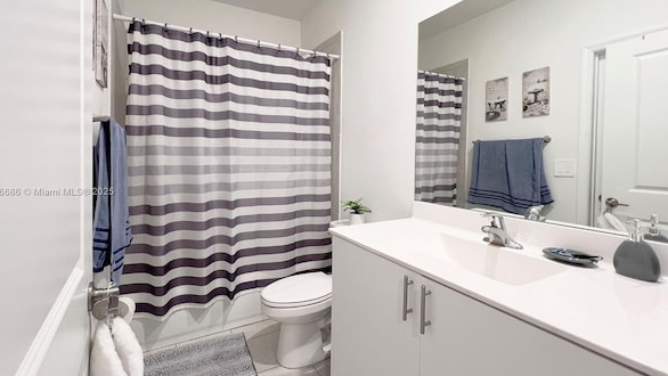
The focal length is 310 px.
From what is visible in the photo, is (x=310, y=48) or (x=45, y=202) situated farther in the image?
(x=310, y=48)

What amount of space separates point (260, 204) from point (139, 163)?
0.75m

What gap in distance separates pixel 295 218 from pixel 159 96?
1.15 meters

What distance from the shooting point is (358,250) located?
1211 millimetres

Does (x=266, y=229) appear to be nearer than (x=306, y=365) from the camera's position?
No

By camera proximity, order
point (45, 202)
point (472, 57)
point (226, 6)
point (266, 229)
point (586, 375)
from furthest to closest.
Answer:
point (226, 6), point (266, 229), point (472, 57), point (586, 375), point (45, 202)

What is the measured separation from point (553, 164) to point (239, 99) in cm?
174

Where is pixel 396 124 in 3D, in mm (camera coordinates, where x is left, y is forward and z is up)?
(-356, 1809, 362)

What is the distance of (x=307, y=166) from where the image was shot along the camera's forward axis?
7.50 feet

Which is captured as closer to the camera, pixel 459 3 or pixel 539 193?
pixel 539 193

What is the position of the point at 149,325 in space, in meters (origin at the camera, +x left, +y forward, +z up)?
(1.14, 1.92, -0.85)

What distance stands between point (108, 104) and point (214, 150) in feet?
1.94

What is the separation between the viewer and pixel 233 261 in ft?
6.80

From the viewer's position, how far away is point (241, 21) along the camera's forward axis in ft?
8.66

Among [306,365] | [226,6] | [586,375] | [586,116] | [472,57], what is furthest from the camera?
[226,6]

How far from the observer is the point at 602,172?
1.02 m

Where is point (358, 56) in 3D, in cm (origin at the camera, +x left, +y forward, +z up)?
(-16, 212, 88)

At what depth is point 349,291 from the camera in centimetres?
126

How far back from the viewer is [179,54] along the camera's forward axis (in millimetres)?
1891

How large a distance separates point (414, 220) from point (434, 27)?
0.97m

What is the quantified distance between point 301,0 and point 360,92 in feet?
3.44

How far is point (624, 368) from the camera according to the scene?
53 centimetres

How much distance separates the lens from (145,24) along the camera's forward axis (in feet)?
5.89
